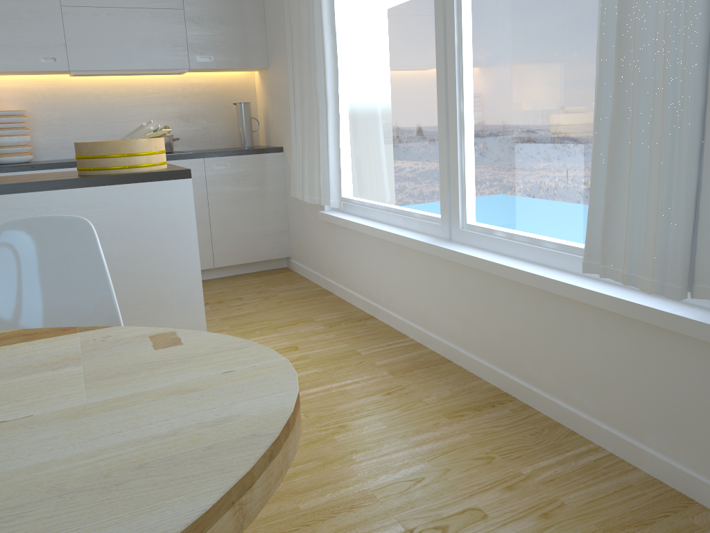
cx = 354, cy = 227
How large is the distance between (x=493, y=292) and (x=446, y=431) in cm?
60

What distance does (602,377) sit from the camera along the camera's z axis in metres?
2.02

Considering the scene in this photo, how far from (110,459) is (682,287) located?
1410 mm

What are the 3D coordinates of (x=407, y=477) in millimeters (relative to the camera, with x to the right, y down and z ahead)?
(165, 786, 1936)

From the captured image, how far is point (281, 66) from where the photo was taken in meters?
4.46

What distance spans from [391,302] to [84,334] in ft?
7.37

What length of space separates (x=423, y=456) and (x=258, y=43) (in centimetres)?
352

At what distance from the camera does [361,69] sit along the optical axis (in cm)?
352

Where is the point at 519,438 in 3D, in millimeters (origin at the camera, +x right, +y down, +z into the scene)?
(570, 731, 2125)

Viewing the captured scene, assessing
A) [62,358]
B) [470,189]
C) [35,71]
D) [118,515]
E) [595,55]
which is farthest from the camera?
[35,71]

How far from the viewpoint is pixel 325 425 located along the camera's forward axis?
2.29m

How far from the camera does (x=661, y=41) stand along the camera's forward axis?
1.56 m

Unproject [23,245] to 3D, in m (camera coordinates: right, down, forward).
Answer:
(-0.92, 0.05, 1.70)

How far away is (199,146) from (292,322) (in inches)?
81.8

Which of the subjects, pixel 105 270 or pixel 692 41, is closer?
pixel 692 41

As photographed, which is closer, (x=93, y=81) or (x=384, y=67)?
(x=384, y=67)

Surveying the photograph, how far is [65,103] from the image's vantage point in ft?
14.8

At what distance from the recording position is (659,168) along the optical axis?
5.19ft

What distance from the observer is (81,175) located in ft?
8.50

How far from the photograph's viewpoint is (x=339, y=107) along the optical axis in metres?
3.86

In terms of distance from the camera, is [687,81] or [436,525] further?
[436,525]

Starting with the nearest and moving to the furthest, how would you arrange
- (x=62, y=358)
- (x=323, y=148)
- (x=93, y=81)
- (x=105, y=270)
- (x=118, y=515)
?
(x=118, y=515) → (x=62, y=358) → (x=105, y=270) → (x=323, y=148) → (x=93, y=81)

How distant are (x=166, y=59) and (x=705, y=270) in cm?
385
